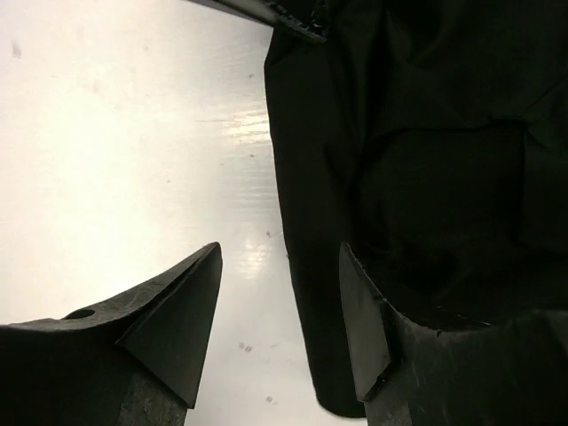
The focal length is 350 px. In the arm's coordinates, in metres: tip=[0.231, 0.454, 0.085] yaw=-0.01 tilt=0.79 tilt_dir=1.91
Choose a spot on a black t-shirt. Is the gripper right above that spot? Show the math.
Black t-shirt: at (426, 177)
Going straight down, the gripper lands at: (314, 230)
Error right in the image ≈ 0.060 m
Error up in the image ≈ 0.031 m
Image right, in the arm's axes = (cos(yaw), sin(yaw)) = (cos(-0.01), sin(-0.01)) = (1.000, -0.010)
Image up, in the arm's axes = (-sin(yaw), cos(yaw)) = (0.010, 1.000)
Move = error right × image right + error up × image up = 0.060 × (1.000, -0.010) + 0.031 × (0.010, 1.000) = (0.060, 0.030) m
New position = tip + move = (0.231, 0.454) + (0.060, 0.030) = (0.291, 0.484) m
Distance to move = √(0.060² + 0.030²) = 0.067 m
Lined up (within 0.02 m)? 0.067 ≥ 0.02, so no
